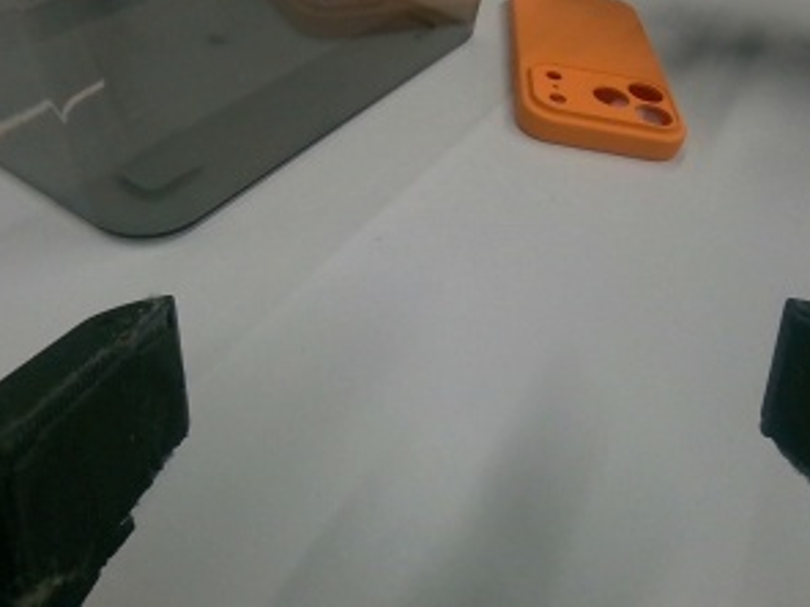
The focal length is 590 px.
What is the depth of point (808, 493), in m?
0.16
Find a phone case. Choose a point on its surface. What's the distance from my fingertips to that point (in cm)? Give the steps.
Where the fingertips would meet: at (475, 313), depth ≈ 11.2 cm
Phone case: at (595, 69), depth ≈ 28.0 cm
Ahead = object depth - fingertip depth = 28.0 - 11.2 = 16.8 cm
Right of the fingertips ≈ 7.3 cm
Down from the fingertips ≈ -10.5 cm
Straight-line distance = √(ahead² + right² + down²) = √(16.8² + 7.3² + (-10.5)²) = 21.1 cm
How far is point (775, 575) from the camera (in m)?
0.14
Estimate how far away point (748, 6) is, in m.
0.41
